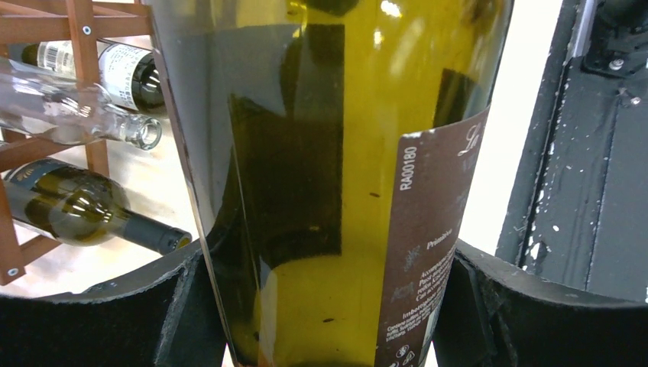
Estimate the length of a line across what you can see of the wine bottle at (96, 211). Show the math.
Real size ≈ 6.8 cm
Edge pixels: (84, 246), (108, 179)
Size in the image = √((108 − 84)² + (246 − 179)²) = 71 px
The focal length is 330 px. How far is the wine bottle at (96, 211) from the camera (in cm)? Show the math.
Depth = focal length × real size / size in the image = 330 × 6.8 / 71 = 31.6 cm
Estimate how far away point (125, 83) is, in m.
0.345
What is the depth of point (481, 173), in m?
0.394
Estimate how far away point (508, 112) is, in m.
0.418
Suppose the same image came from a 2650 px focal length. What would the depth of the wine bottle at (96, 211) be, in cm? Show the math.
Depth = focal length × real size / size in the image = 2650 × 6.8 / 71 = 253.8 cm
